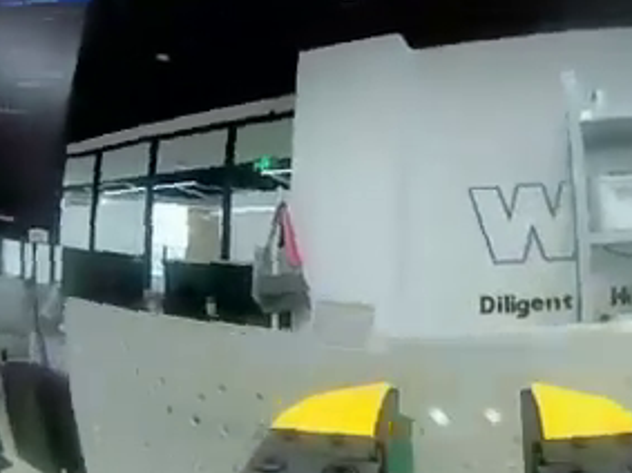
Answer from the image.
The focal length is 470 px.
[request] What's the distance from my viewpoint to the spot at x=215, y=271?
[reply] It's 145.6 inches away.
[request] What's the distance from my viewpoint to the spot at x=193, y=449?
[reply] It's 11.1 inches away.
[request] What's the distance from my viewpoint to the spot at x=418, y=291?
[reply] It's 106.9 inches away.
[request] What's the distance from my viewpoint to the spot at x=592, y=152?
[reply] It's 86.1 inches away.
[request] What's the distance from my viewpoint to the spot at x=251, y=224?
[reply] It's 161.1 inches away.
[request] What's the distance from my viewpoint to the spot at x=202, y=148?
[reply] It's 175.8 inches away.
